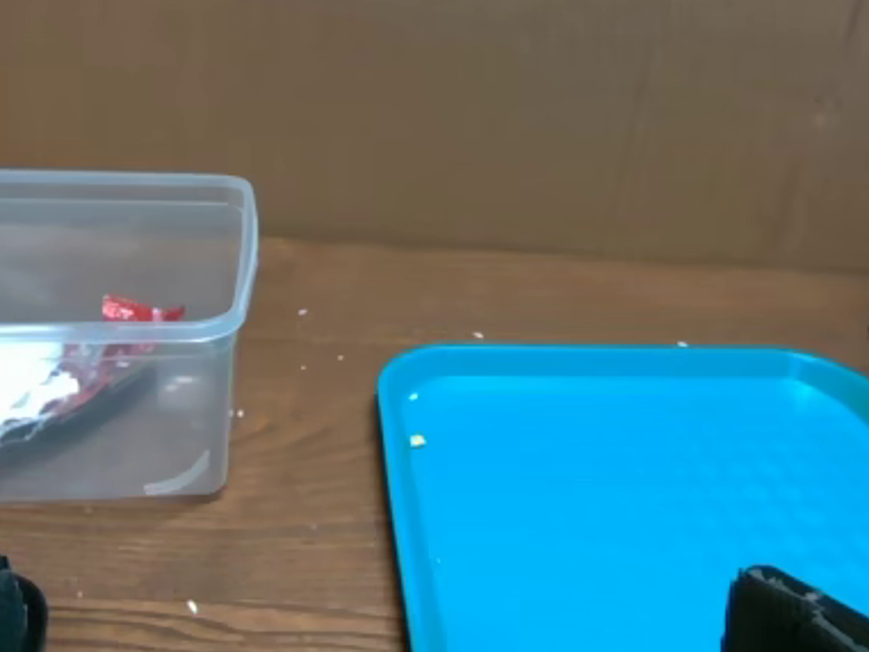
- finger-to-teal serving tray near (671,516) gap: 29.6 cm
